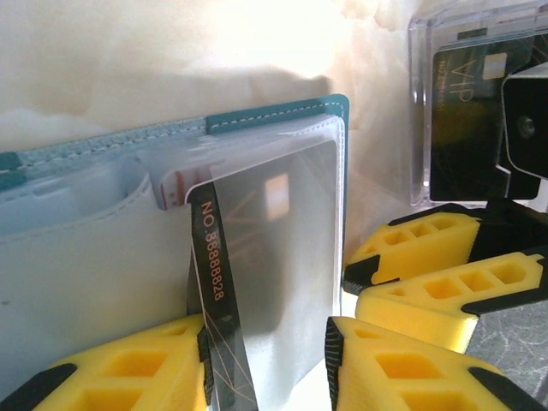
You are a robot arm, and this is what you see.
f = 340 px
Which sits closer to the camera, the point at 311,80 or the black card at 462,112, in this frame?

The point at 311,80

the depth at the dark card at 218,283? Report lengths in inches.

3.2 inches

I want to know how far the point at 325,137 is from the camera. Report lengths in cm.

9.7 centimeters

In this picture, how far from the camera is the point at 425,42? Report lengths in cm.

16.1 centimeters

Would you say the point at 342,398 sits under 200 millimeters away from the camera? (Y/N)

Y

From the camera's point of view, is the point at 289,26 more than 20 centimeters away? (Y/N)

N

